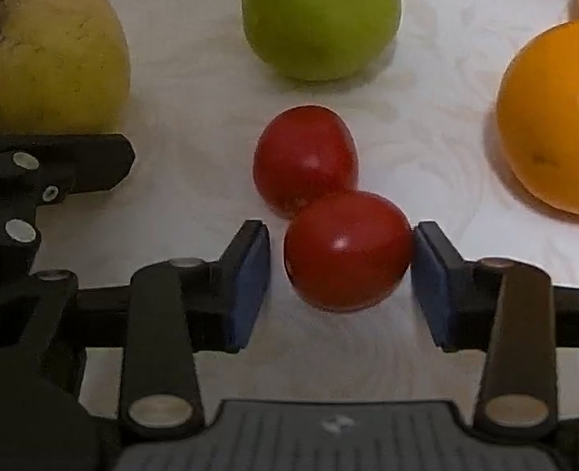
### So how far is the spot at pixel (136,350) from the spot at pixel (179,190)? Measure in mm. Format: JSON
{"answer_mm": 119}

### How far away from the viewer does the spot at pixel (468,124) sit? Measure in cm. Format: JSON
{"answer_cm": 19.4}

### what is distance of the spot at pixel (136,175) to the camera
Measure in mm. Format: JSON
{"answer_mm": 196}

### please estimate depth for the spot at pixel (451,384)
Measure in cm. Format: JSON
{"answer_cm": 15.1}

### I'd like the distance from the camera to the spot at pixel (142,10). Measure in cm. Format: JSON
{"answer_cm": 24.0}

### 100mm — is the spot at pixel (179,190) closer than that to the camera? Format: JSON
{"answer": false}

